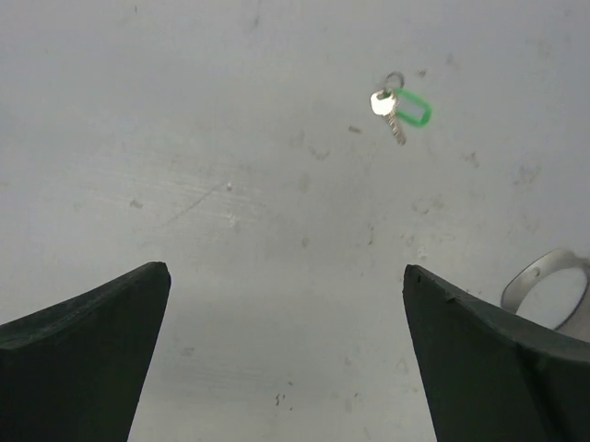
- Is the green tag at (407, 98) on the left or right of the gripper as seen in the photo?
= right
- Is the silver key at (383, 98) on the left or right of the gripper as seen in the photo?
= right
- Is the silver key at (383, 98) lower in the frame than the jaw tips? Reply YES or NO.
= NO
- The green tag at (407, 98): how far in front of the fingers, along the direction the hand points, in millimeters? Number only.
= 250
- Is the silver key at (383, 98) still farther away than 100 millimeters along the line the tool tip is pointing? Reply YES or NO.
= YES
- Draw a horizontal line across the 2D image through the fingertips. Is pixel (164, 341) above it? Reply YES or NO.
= NO
